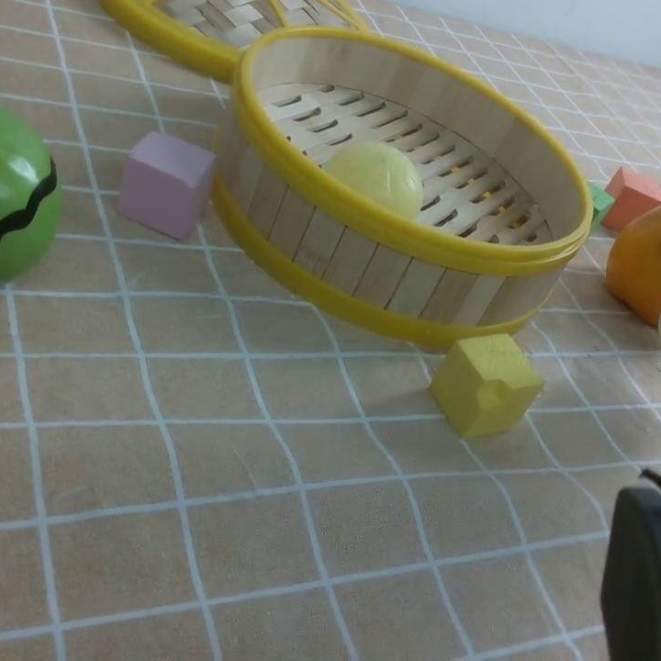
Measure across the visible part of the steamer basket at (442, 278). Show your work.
Physical span ≈ 19.6 cm
Opposite edges: (230, 105), (558, 277)
Span in the image = √((558 - 230)² + (277 - 105)²) = 370 px
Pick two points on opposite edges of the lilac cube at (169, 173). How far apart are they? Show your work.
Physical span ≈ 4.7 cm
Opposite edges: (148, 227), (183, 141)
Span in the image = √((183 - 148)² + (227 - 141)²) = 93 px
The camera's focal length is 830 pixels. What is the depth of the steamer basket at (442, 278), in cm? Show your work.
Depth = focal length × physical span / span in the image = 830 × 19.6 / 370 = 44.0 cm
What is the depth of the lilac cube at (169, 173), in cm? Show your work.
Depth = focal length × physical span / span in the image = 830 × 4.7 / 93 = 41.9 cm
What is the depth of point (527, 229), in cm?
50.8
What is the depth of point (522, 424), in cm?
42.5
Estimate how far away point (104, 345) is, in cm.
35.5
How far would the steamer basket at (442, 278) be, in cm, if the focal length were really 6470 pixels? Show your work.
Depth = focal length × physical span / span in the image = 6470 × 19.6 / 370 = 342.7 cm
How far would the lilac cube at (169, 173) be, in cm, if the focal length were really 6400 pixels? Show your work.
Depth = focal length × physical span / span in the image = 6400 × 4.7 / 93 = 323.4 cm
